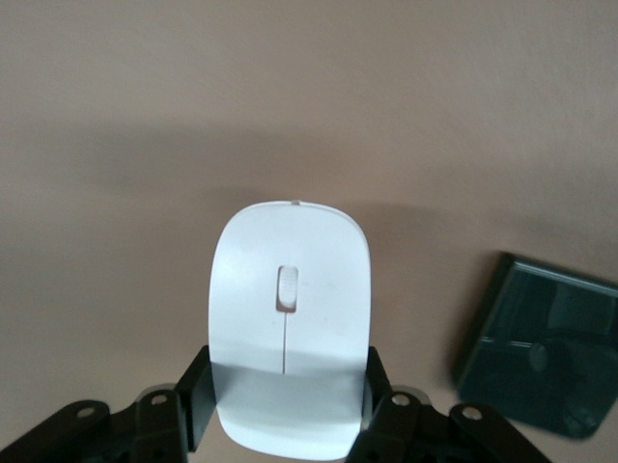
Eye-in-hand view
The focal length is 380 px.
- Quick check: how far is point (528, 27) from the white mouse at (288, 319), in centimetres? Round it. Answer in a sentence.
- The vector from point (528, 27) to the white mouse at (288, 319) has a length of 15 cm.
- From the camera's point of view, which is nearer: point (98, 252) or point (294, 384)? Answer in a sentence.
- In this photo, of point (98, 252) and point (294, 384), the one closer to the camera is point (294, 384).
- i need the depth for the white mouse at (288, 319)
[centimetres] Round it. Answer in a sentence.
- The camera's distance to the white mouse at (288, 319) comes out to 12 cm.
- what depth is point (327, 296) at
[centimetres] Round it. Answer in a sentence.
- The camera sees point (327, 296) at a depth of 12 cm.
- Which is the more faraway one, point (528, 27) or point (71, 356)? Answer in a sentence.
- Of point (528, 27) and point (71, 356), the one with the larger depth is point (71, 356).
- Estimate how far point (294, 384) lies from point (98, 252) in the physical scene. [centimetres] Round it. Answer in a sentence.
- Point (294, 384) lies at a distance from point (98, 252) of about 16 cm.
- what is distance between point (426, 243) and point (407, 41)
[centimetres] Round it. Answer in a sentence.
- A straight line from point (426, 243) to point (407, 41) would be 9 cm long.
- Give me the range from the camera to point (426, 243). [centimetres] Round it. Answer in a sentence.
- Measured from the camera, point (426, 243) is 19 cm away.
